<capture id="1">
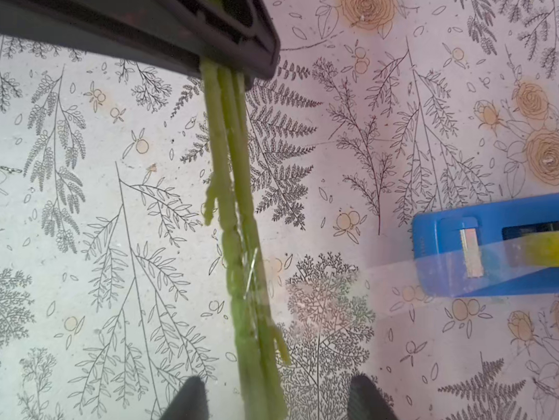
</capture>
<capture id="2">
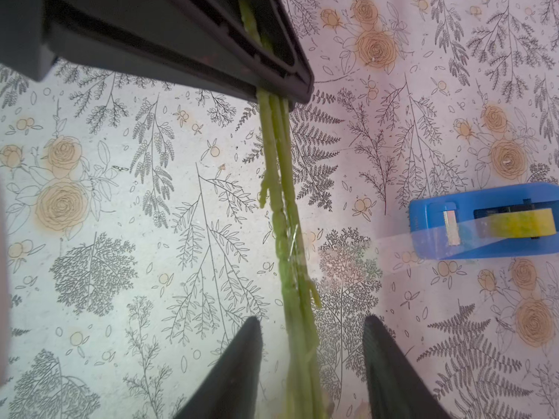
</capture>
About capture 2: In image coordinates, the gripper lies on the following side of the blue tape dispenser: left.
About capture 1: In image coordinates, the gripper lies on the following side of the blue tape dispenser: left.
